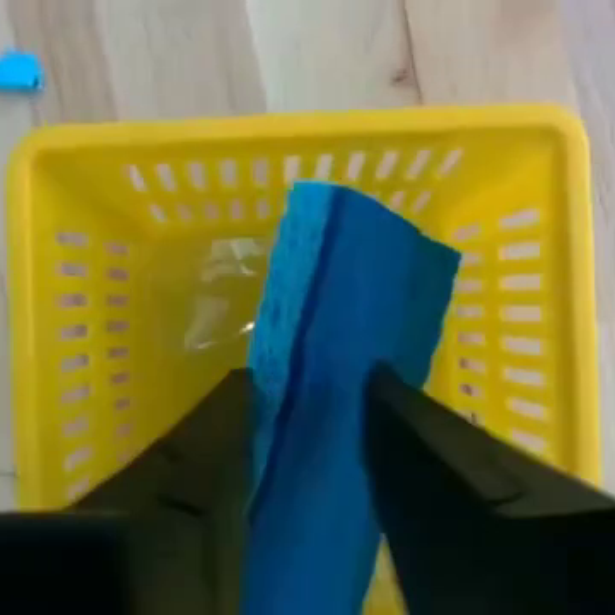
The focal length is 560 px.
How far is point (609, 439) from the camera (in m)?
0.171
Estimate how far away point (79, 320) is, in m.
0.133
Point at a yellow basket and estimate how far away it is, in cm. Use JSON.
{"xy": [70, 344], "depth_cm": 12.9}
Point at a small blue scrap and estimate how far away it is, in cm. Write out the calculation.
Location: (12, 74)
Edge pixels: (11, 93), (13, 49)
Span in pixels = √((13 - 11)² + (93 - 49)²) = 44 px
Actual span ≈ 1.3 cm
Distance from the camera = focal length × actual span / span in pixels = 560 × 1.3 / 44 = 16.5 cm
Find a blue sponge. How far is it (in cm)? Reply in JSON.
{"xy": [322, 361], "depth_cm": 9.7}
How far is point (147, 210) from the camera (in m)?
0.150
